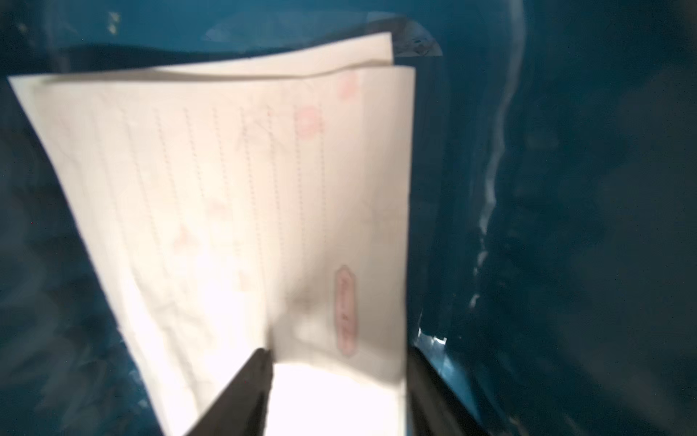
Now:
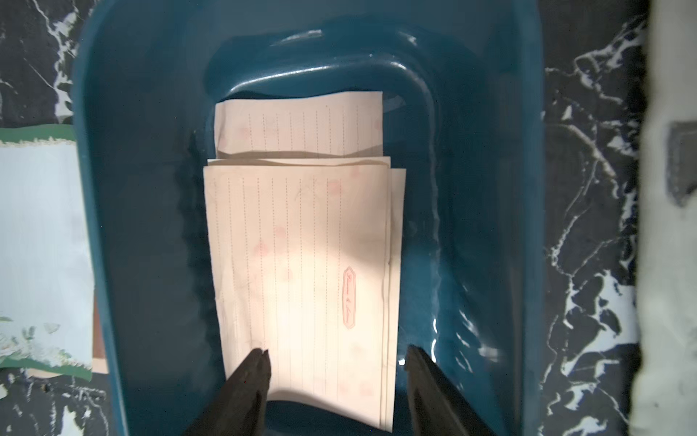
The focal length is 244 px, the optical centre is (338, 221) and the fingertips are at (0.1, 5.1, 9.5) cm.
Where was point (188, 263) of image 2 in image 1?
[46, 287]
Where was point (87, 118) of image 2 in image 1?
out of view
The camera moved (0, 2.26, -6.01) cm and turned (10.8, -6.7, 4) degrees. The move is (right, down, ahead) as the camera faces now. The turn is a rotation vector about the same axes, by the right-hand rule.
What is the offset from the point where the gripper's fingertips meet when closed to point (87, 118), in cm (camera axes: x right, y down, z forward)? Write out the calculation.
Match in image 1: out of view, so can't triangulate
Estimated depth: about 9.6 cm
Right of the camera: about -9.9 cm
Down from the camera: about -3.8 cm
From the fingertips = (right, down, depth) - fingertips = (-9.9, -3.8, 9.6) - (0.1, 5.1, 9.5) = (-10.0, -8.9, 0.1) cm
Is that point where the fingertips would close? no
